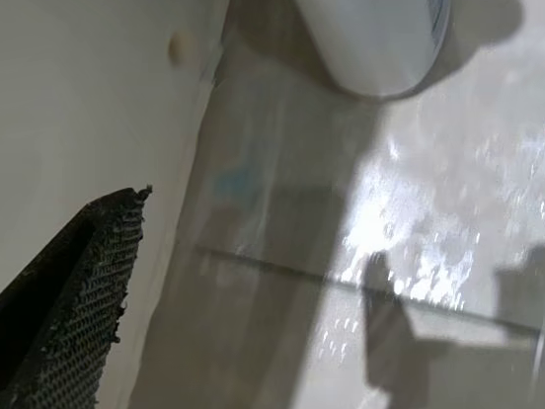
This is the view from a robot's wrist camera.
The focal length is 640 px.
Between the point at x=373, y=66 and the point at x=244, y=191, which is at greater depth? the point at x=244, y=191
Tell me the distance between the point at x=172, y=224 and the point at x=296, y=315. 82 mm
Tell me the distance from the camera to the point at x=296, y=315. 315 mm
From this vantage point, how far off is the point at x=413, y=273? 303 mm
What is the depth value of the point at x=382, y=248? 309 mm
Camera distance of the point at x=172, y=224? 338 mm
I'd like the distance from the camera to the point at x=141, y=25. 295 mm
Estimate, in the real 3D scene, the distance from the point at x=141, y=25 to the point at x=382, y=248. 152 mm
